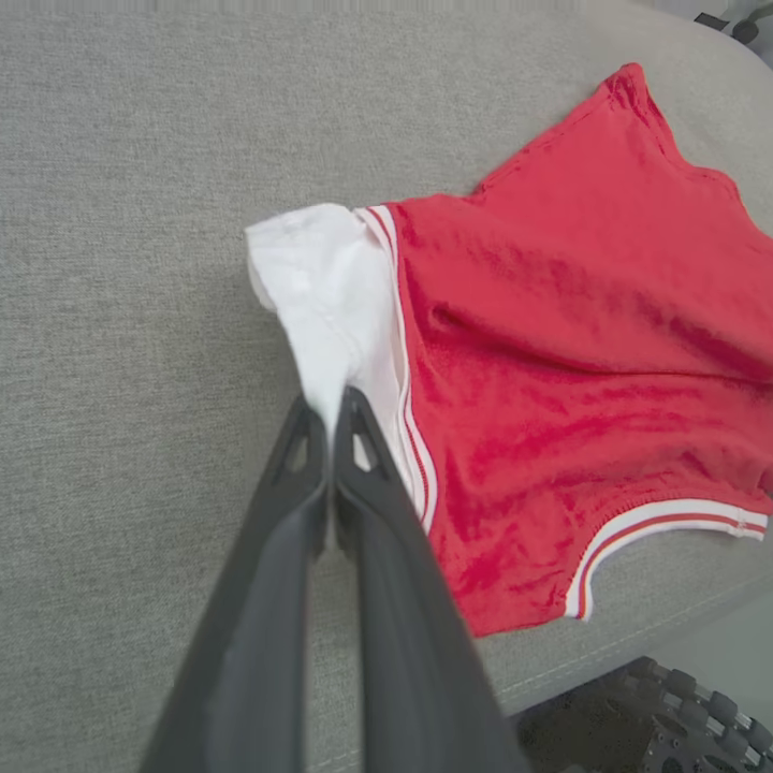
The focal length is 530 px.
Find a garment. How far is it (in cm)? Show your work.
Pixel: (591, 341)
Endpoints: (511, 158), (678, 527)
Apparent size = √((678 − 511)² + (527 − 158)²) = 405 px
Real size ≈ 20.3 cm
Depth = focal length × real size / apparent size = 530 × 20.3 / 405 = 26.6 cm
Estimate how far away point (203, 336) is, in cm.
19.6
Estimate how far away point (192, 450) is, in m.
0.183
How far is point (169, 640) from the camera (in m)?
0.164
